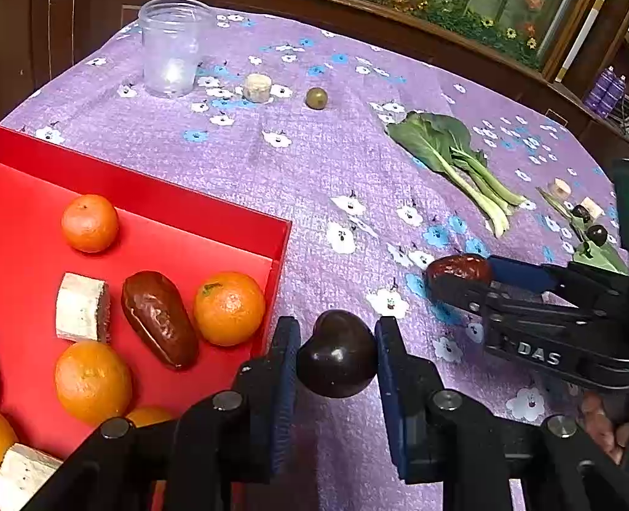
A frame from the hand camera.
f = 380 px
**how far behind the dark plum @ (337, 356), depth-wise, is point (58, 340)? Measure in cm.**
4.6 cm

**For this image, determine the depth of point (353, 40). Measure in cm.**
57.7 cm

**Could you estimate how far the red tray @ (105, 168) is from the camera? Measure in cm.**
19.4 cm

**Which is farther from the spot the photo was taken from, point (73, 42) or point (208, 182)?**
point (73, 42)

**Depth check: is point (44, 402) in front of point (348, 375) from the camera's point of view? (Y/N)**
N

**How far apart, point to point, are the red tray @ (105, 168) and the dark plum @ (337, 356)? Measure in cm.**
17.5 cm

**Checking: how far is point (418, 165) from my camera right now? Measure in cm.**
35.6 cm

